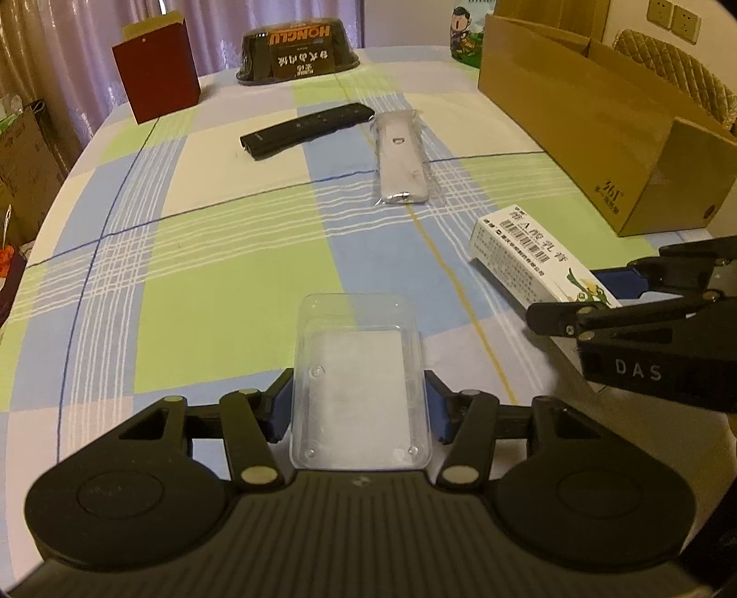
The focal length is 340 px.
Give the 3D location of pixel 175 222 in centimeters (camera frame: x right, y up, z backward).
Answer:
(-16.5, 6.3, -26.9)

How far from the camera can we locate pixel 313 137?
0.34 meters

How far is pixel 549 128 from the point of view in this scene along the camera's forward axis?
1.018ft

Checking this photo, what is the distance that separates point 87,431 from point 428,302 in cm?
24.0

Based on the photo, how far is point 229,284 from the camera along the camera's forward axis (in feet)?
0.74

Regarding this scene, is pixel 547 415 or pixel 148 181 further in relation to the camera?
pixel 148 181

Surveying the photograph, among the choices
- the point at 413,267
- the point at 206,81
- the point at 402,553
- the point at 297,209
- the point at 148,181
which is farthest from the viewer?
the point at 206,81

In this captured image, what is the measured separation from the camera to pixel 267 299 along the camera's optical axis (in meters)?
0.22

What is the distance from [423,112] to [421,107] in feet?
0.05

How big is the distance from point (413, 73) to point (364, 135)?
24.5 cm

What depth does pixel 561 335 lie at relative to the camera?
149 mm

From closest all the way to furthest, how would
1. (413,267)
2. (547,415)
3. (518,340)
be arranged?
(547,415)
(518,340)
(413,267)

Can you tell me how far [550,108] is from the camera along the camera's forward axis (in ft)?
0.97

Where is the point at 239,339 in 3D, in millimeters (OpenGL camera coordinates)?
(-74, -28, -199)

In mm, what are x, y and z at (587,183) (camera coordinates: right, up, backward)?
(225, 110, -275)

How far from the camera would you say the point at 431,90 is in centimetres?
42.8

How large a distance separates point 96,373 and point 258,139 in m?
0.27

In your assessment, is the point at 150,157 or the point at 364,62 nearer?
the point at 150,157

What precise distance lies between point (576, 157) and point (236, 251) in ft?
1.09

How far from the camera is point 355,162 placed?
0.31 meters

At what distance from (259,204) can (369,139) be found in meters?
0.14

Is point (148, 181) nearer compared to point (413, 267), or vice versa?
point (413, 267)

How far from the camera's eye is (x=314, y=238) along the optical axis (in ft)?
0.82
